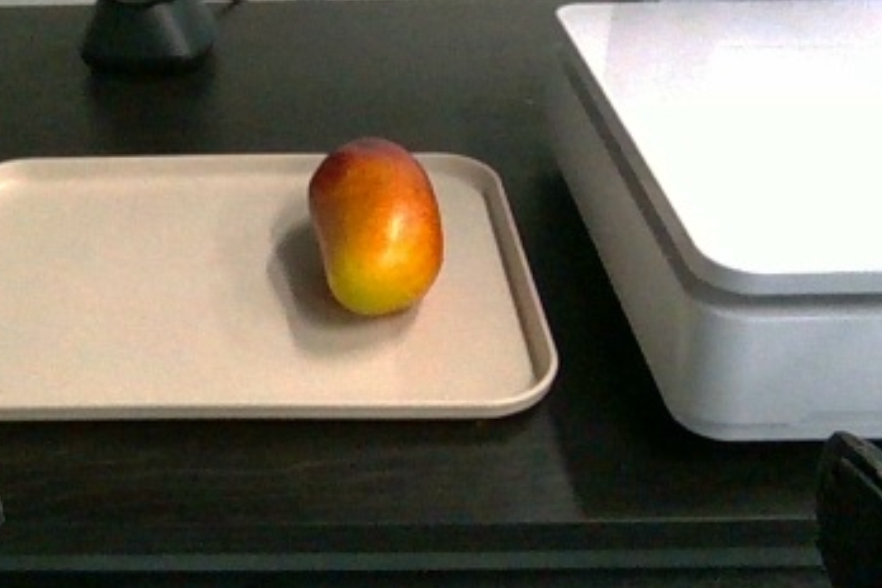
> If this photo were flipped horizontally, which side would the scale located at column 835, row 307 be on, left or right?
left
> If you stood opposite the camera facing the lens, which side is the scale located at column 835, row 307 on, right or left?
left
